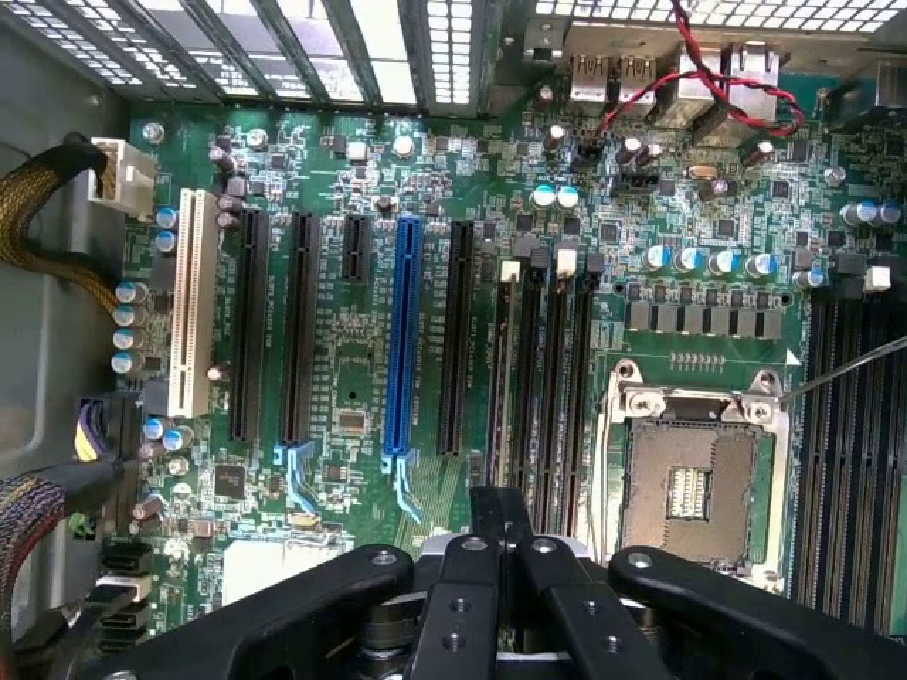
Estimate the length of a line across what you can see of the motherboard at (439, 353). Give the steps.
Real span ≈ 27.2 cm
Edge pixels: (116, 370), (810, 334)
Span in pixels = √((810 − 116)² + (370 − 334)²) = 695 px
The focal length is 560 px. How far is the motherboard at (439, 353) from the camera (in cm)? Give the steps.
Depth = focal length × real span ÷ span in pixels = 560 × 27.2 ÷ 695 = 21.9 cm
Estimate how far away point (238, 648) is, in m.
0.077
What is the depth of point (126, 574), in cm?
21.9
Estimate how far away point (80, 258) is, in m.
0.201
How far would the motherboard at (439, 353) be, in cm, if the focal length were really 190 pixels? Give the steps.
Depth = focal length × real span ÷ span in pixels = 190 × 27.2 ÷ 695 = 7.4 cm
